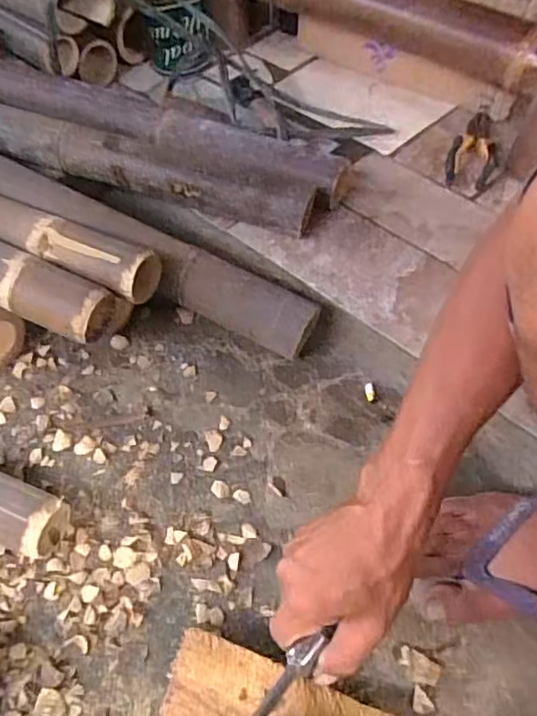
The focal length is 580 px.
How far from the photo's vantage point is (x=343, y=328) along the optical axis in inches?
26.21

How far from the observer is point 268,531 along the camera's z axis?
552mm

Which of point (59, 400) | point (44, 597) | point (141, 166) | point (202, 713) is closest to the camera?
point (202, 713)

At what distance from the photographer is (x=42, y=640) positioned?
1.585 ft

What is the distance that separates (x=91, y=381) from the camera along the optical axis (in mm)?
635

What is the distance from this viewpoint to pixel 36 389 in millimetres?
625

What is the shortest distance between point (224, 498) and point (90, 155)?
0.439 meters

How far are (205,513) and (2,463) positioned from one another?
8.66 inches

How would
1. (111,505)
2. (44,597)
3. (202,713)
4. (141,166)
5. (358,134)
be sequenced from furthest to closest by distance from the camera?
(358,134) > (141,166) > (111,505) > (44,597) > (202,713)

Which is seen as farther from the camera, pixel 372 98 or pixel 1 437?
pixel 372 98

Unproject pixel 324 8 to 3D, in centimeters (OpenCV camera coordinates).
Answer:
(6.7, -45.2, 78.2)

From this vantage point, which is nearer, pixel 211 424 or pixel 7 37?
pixel 211 424

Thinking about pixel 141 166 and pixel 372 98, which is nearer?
pixel 141 166

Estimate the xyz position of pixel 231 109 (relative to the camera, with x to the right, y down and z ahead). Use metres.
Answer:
(-0.056, -0.345, 0.820)

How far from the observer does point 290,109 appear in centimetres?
83.8

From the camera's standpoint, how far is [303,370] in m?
0.659

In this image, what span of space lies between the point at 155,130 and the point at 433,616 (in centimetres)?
62.8

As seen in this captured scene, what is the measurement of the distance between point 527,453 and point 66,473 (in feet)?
1.491

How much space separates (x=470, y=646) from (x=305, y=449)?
0.720 feet

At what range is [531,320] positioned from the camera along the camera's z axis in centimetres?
22.3

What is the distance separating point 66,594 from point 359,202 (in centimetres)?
55.8

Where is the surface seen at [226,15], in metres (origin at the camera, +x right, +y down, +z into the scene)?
(-0.073, -0.550, 0.950)

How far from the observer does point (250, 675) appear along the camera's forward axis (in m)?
0.445
